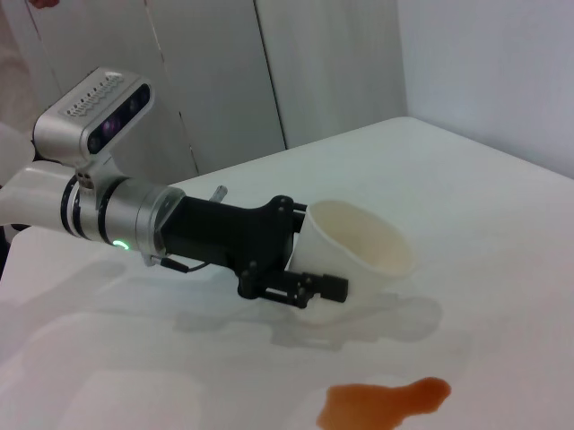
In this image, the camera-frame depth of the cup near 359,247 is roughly 0.4 m.
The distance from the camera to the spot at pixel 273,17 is 1.4 m.
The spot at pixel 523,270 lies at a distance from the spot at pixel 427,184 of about 0.2 m.
